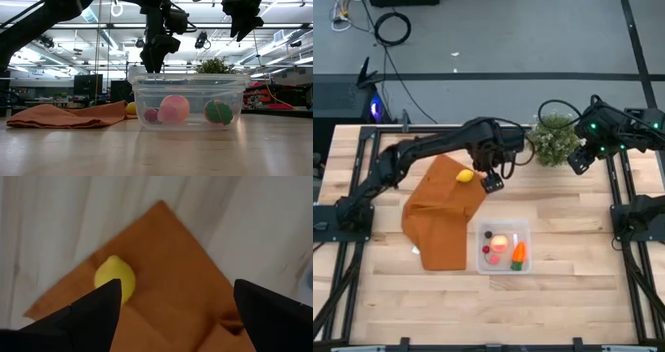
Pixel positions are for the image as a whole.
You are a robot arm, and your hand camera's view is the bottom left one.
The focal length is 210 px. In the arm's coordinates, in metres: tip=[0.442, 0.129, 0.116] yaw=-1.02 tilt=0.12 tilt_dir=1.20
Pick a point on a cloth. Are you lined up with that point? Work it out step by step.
Cloth: at (171, 291)
Where the gripper would land: (177, 245)
Offset right in the image ≈ -0.007 m
Offset up in the image ≈ -0.057 m
Image right, in the arm's axes = (cos(yaw), sin(yaw)) = (cos(-1.02), sin(-1.02)) = (0.523, -0.852)
Image up, in the arm's axes = (-sin(yaw), cos(yaw)) = (0.852, 0.523)
Move = offset right × image right + offset up × image up = -0.007 × (0.523, -0.852) + (-0.057) × (0.852, 0.523) = (-0.052, -0.024) m
New position = tip + move = (0.442, 0.129) + (-0.052, -0.024) = (0.390, 0.105) m
Length of the move = √((-0.052)² + (-0.024)²) = 0.057 m
Lined up (within 0.02 m)? 0.057 ≥ 0.02, so no
